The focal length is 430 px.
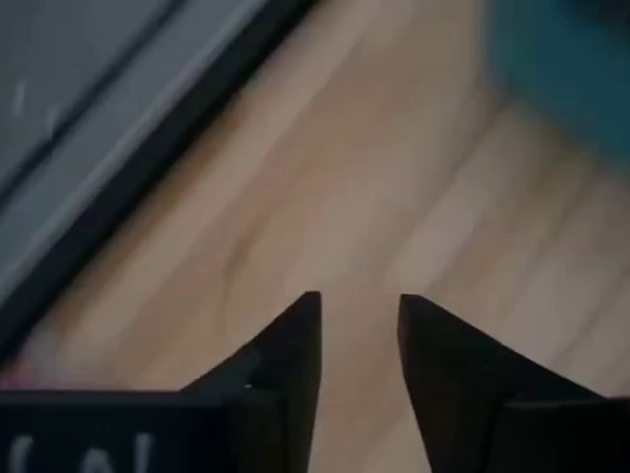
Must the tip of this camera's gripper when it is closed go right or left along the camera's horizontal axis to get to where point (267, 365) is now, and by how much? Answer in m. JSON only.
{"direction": "left", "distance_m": 0.021}

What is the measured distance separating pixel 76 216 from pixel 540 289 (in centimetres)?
24.7

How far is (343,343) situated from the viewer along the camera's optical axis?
0.684 ft

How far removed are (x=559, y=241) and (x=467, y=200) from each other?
4.7cm

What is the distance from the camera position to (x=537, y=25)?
22.9cm

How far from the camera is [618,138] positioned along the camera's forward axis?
20.5cm

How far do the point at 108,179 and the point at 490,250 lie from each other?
208mm

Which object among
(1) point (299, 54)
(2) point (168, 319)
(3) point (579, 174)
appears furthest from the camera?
(1) point (299, 54)

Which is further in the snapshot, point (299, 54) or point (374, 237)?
point (299, 54)

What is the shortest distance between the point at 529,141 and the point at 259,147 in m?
0.15

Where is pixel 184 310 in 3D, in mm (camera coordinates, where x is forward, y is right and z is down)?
(230, -70, 40)

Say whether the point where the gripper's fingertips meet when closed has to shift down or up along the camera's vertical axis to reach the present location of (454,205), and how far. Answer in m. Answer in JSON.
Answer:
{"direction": "up", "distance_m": 0.036}

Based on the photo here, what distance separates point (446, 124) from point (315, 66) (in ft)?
0.28

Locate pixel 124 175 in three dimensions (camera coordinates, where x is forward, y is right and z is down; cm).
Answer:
(23.9, -10.6, -3.4)

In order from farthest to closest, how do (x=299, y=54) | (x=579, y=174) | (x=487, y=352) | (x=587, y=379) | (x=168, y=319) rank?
(x=299, y=54)
(x=168, y=319)
(x=579, y=174)
(x=587, y=379)
(x=487, y=352)

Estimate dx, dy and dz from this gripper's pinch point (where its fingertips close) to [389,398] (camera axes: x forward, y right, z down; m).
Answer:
(0.089, 0.021, 0.056)

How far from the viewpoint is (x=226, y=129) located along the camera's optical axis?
0.832ft

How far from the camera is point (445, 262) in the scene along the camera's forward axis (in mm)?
208

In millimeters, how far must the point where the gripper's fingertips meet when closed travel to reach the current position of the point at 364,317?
103

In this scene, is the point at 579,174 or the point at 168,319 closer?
the point at 579,174

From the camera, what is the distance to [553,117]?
21.5 cm

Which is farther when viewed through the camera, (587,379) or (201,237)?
(201,237)

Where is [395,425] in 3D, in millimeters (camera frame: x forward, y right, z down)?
(194, 37, 87)

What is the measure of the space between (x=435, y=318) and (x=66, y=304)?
0.23 m

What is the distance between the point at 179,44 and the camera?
0.871ft

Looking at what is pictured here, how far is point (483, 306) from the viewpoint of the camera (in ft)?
0.65

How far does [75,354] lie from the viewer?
23.5 centimetres
